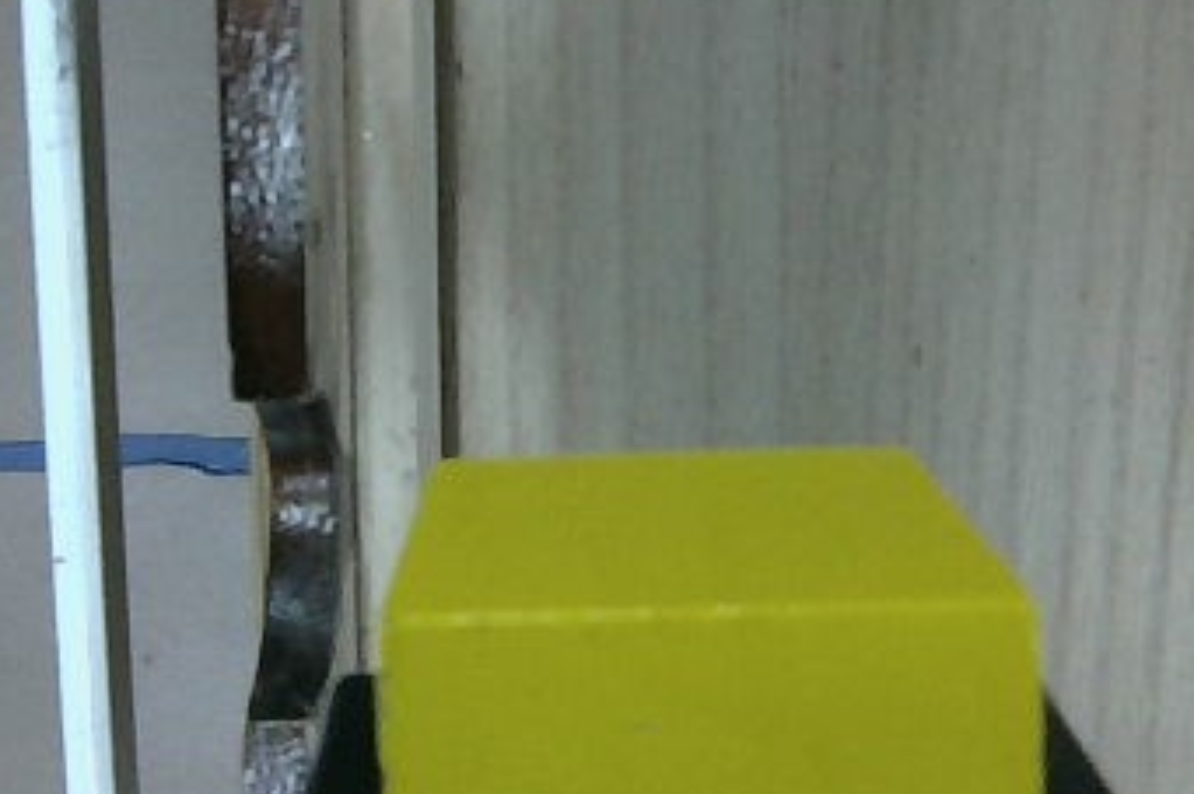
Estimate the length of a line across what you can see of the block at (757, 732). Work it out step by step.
Physical size ≈ 4.9 cm
Edge pixels: (383, 732), (1041, 732)
Size in the image = 1041 - 383 = 658 px
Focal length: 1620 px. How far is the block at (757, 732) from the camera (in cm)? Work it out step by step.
Distance from the camera = focal length · physical size / size in the image = 1620 · 4.9 / 658 = 12.1 cm
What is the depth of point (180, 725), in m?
0.400
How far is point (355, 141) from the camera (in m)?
0.213
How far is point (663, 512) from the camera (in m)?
0.141
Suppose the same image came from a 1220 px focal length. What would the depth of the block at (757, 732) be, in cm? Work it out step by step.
Distance from the camera = focal length · physical size / size in the image = 1220 · 4.9 / 658 = 9.1 cm
